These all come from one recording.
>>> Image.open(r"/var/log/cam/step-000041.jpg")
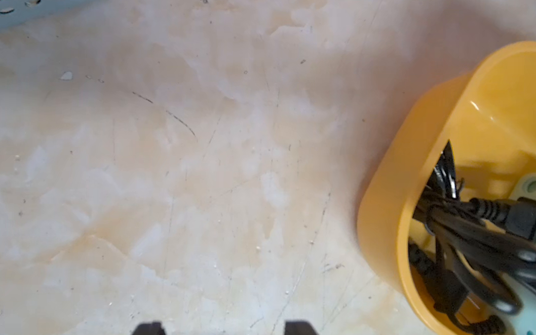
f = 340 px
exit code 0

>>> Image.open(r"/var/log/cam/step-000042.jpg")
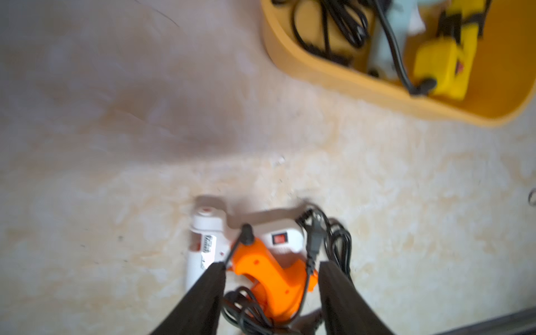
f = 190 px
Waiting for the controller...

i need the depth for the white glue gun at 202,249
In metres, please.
0.169 metres

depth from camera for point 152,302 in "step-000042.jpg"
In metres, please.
0.186 metres

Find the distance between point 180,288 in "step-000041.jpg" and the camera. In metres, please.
0.218 metres

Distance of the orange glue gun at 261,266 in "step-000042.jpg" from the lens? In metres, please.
0.162 metres

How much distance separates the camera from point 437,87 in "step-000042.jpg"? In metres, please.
0.158 metres

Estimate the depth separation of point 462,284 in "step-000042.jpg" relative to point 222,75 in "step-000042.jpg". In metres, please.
0.085 metres

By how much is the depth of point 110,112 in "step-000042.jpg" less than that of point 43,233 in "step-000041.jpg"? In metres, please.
0.031 metres

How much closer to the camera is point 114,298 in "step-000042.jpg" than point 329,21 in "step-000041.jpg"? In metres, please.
0.063 metres

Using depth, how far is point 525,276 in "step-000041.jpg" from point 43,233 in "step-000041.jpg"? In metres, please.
0.277 metres

